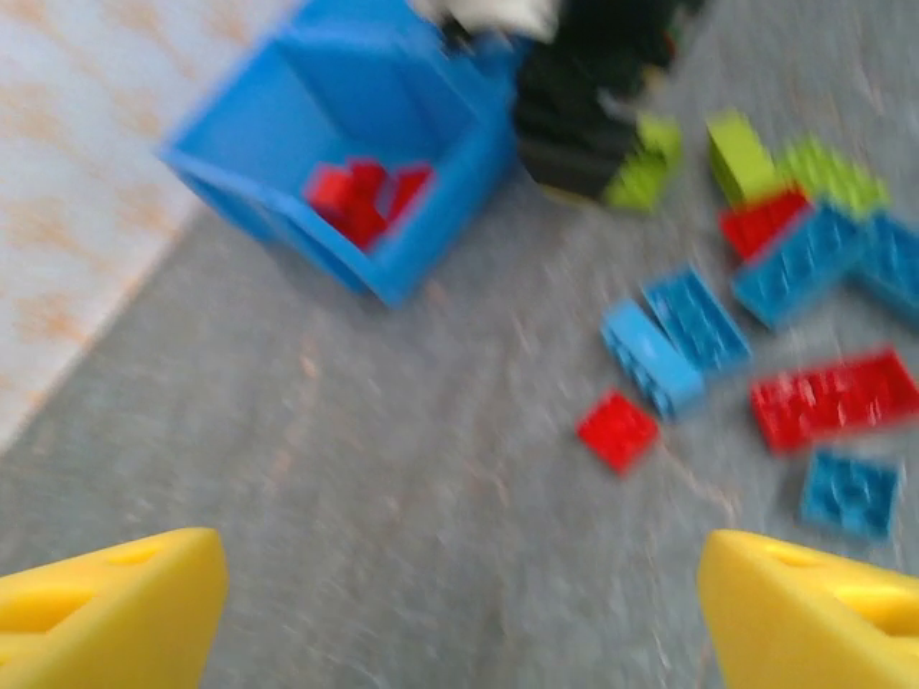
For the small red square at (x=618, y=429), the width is 3.3 cm.
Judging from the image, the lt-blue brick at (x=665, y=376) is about 6.7 cm long.
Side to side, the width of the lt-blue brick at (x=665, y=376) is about 2.7 cm.
